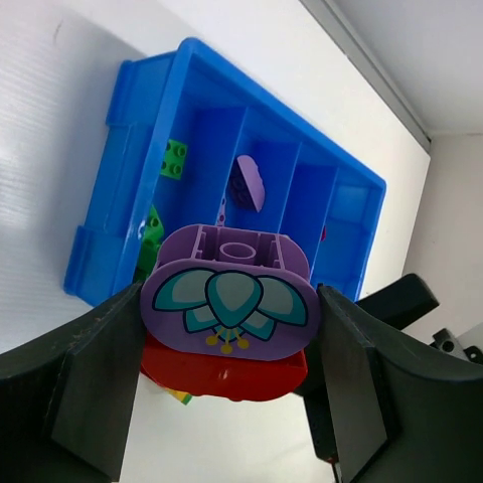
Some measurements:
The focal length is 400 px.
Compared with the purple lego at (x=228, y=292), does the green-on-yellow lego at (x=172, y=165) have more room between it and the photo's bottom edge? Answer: yes
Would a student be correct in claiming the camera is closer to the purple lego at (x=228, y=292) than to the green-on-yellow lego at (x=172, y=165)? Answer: yes
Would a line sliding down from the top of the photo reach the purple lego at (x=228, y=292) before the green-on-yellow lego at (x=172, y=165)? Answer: no
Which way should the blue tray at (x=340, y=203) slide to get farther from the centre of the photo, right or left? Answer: right
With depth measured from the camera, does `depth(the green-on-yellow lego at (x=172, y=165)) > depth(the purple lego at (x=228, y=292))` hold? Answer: yes
